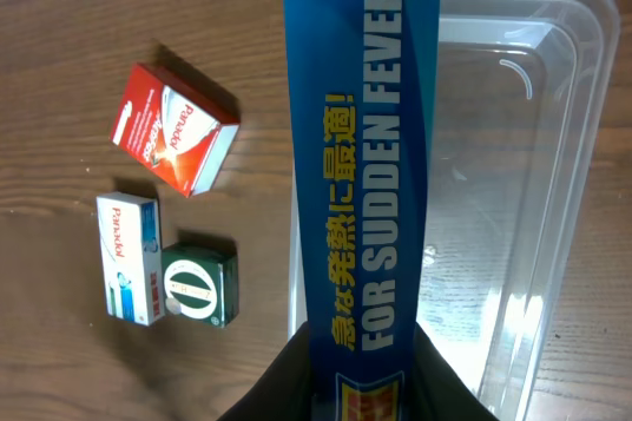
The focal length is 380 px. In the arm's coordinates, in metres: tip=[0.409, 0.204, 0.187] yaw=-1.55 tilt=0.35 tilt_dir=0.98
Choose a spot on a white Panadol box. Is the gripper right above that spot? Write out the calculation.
White Panadol box: pixel (129, 212)
Going straight down, the gripper lands at: (438, 200)
Gap right in the picture ≈ -0.262 m
Gap up in the picture ≈ -0.024 m
Picture right, in the arm's axes = (cos(yaw), sin(yaw)) = (cos(-1.55), sin(-1.55)) = (0.021, -1.000)
Picture up, in the arm's axes = (-sin(yaw), cos(yaw)) = (1.000, 0.021)
Move = gap right * picture right + gap up * picture up = -0.262 * (0.021, -1.000) + (-0.024) * (1.000, 0.021) = (-0.030, 0.261) m
Target = tip + move = (0.409, 0.204) + (-0.030, 0.261) = (0.379, 0.465) m
Length of the move = sqrt((-0.030)^2 + 0.261^2) = 0.263 m
Lined up (within 0.02 m)? 0.263 >= 0.02, so no
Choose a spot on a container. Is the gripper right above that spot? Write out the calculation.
Container: pixel (526, 51)
Going straight down, the gripper lands at: (438, 200)
Gap right in the picture ≈ 0.050 m
Gap up in the picture ≈ 0.100 m
Picture right, in the arm's axes = (cos(yaw), sin(yaw)) = (cos(-1.55), sin(-1.55)) = (0.021, -1.000)
Picture up, in the arm's axes = (-sin(yaw), cos(yaw)) = (1.000, 0.021)
Move = gap right * picture right + gap up * picture up = 0.050 * (0.021, -1.000) + 0.100 * (1.000, 0.021) = (0.101, -0.048) m
Target = tip + move = (0.409, 0.204) + (0.101, -0.048) = (0.510, 0.156) m
Length of the move = sqrt(0.101^2 + (-0.048)^2) = 0.112 m
Lined up (within 0.02 m)? 0.112 >= 0.02, so no
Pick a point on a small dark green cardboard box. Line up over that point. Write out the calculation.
Small dark green cardboard box: pixel (199, 269)
Going straight down, the gripper lands at: (438, 200)
Gap right in the picture ≈ -0.193 m
Gap up in the picture ≈ -0.068 m
Picture right, in the arm's axes = (cos(yaw), sin(yaw)) = (cos(-1.55), sin(-1.55)) = (0.021, -1.000)
Picture up, in the arm's axes = (-sin(yaw), cos(yaw)) = (1.000, 0.021)
Move = gap right * picture right + gap up * picture up = -0.193 * (0.021, -1.000) + (-0.068) * (1.000, 0.021) = (-0.072, 0.192) m
Target = tip + move = (0.409, 0.204) + (-0.072, 0.192) = (0.337, 0.396) m
Length of the move = sqrt((-0.072)^2 + 0.192^2) = 0.205 m
Already lined up (within 0.02 m)? 0.205 >= 0.02, so no
